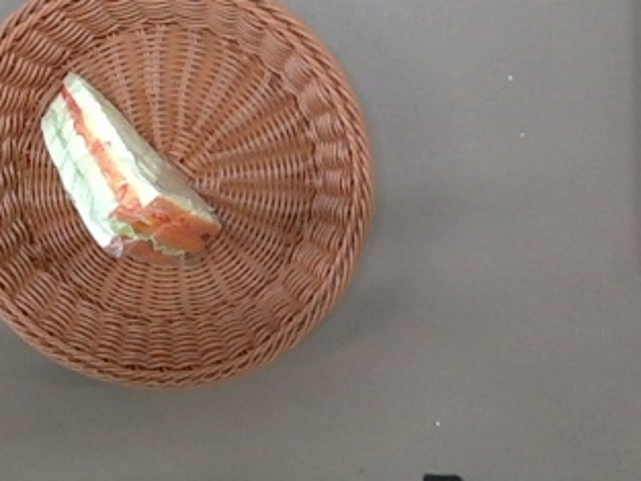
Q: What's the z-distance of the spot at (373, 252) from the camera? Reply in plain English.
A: I'd say 24.0 in.
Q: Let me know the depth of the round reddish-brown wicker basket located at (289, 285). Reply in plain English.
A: Somewhere near 22.8 in.
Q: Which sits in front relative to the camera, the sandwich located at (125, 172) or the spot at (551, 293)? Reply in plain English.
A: The sandwich located at (125, 172) is closer to the camera.
